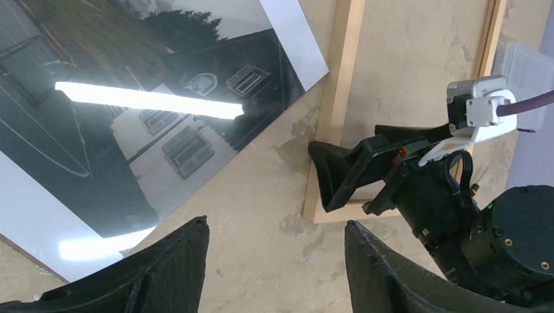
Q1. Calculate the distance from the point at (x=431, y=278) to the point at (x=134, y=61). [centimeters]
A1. It's about 25.0cm.

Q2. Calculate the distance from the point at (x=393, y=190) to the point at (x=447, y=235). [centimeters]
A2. It's about 5.9cm.

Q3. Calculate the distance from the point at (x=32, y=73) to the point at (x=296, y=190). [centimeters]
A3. It's about 25.1cm.

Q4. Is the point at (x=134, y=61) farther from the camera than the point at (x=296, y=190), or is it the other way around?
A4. The point at (x=296, y=190) is farther.

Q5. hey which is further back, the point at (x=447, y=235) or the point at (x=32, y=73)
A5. The point at (x=447, y=235), it's more distant.

